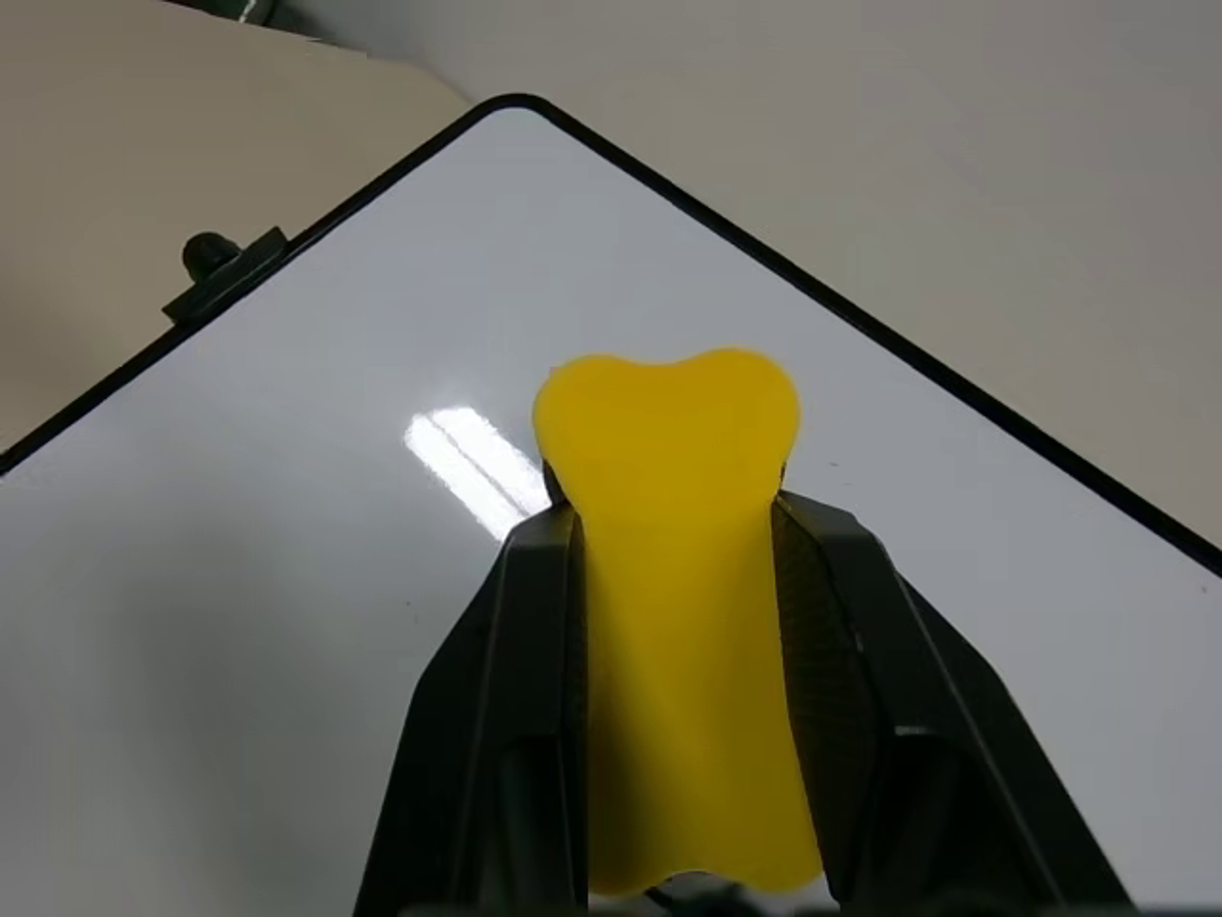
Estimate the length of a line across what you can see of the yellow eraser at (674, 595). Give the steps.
Physical size ≈ 6.4 cm
Edges: (663, 364), (688, 870)
Apparent size = √((688 - 663)² + (870 - 364)²) = 507 px
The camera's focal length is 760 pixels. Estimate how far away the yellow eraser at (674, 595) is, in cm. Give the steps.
Depth = focal length · physical size / apparent size = 760 · 6.4 / 507 = 9.6 cm
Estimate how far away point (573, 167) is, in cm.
18.2
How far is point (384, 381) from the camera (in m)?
0.17
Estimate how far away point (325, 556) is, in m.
0.15
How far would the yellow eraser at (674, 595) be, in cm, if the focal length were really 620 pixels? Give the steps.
Depth = focal length · physical size / apparent size = 620 · 6.4 / 507 = 7.8 cm
